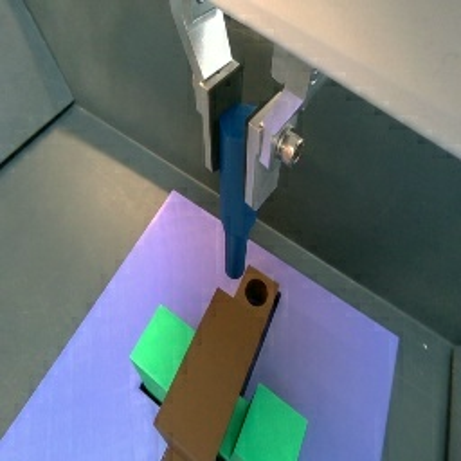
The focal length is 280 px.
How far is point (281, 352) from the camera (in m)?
0.223
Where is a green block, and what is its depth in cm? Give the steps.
Location: (271, 431)
Edge pixels: (246, 422), (302, 442)
Size in the image = √((302 - 246)² + (442 - 422)²) = 59 px
Physical size ≈ 3.0 cm
Distance from the camera = focal length × physical size / size in the image = 280 × 3.0 / 59 = 14.2 cm
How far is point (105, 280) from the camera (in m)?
0.299
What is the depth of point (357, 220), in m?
0.286
